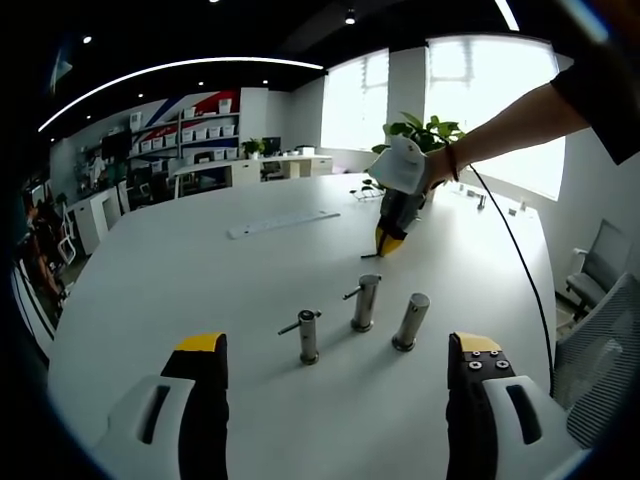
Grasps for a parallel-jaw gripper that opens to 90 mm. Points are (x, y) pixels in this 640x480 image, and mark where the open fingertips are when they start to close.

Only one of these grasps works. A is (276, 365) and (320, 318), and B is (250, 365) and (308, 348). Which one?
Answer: A

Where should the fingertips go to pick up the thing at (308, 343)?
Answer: [[290, 319], [325, 362]]

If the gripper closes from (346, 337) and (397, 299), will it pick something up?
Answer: No

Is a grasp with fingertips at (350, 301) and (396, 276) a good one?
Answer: No

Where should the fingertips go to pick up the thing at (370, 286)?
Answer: [[354, 284], [383, 323]]

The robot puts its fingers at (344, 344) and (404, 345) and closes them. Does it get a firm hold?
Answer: No

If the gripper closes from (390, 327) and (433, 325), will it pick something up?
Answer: Yes

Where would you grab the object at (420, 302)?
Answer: [[392, 315], [430, 329]]

